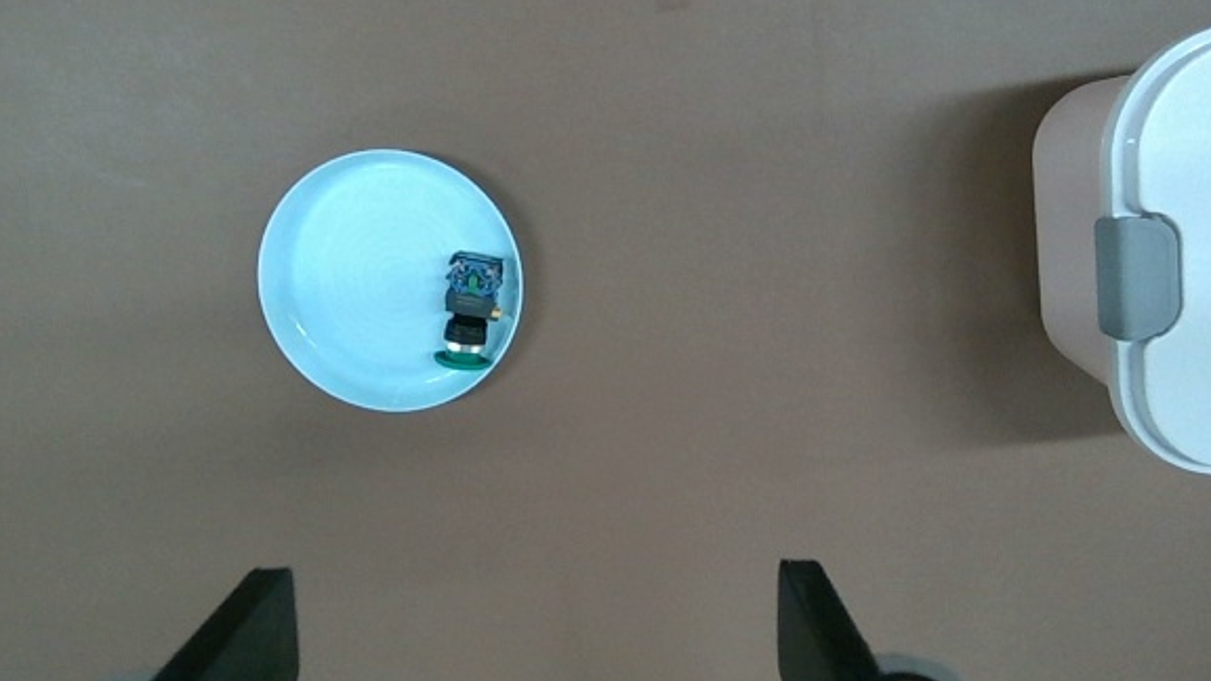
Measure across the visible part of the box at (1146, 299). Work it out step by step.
Actual size: about 19.9 cm
Edges: (1146, 66), (1146, 446)
Size in the image = 446 - 66 = 380 px
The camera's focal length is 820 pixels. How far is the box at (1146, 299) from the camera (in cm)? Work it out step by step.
Depth = focal length * actual size / size in the image = 820 * 19.9 / 380 = 42.9 cm
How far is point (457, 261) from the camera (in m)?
0.554
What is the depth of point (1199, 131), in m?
0.397
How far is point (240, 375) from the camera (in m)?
0.595
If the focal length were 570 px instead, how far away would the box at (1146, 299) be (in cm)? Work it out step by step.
Depth = focal length * actual size / size in the image = 570 * 19.9 / 380 = 29.9 cm
